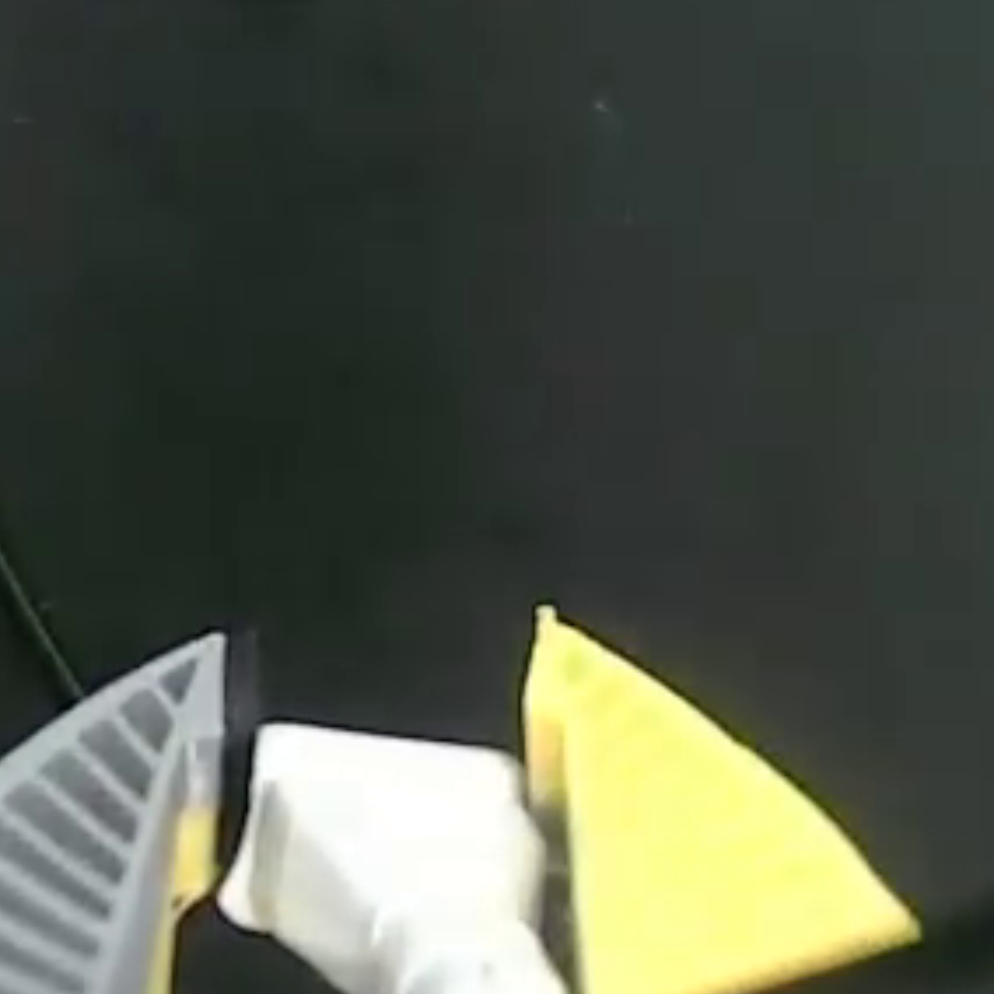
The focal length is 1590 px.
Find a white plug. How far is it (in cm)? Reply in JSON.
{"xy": [393, 855], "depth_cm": 10.6}
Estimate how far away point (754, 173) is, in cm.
41.4
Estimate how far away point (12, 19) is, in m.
0.294
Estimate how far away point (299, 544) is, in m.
0.323
